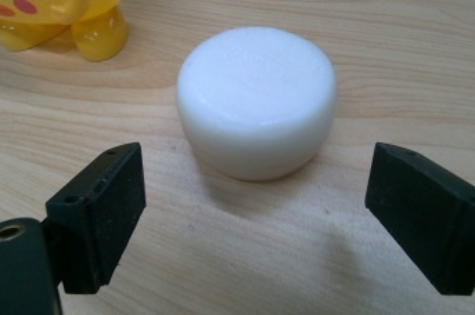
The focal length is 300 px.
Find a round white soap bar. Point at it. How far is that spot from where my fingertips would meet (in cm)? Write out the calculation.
Where the fingertips would meet: at (254, 166), depth ≈ 11.2 cm
Round white soap bar: at (256, 76), depth ≈ 11.6 cm
Forward = object depth - fingertip depth = 11.6 - 11.2 = 0.4 cm
Right of the fingertips ≈ 0.1 cm
Down from the fingertips ≈ -3.4 cm
Distance = √(forward² + right² + down²) = √(0.4² + 0.1² + (-3.4)²) = 3.4 cm
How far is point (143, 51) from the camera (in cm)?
18.8
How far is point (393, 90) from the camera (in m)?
0.155
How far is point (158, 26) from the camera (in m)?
0.201
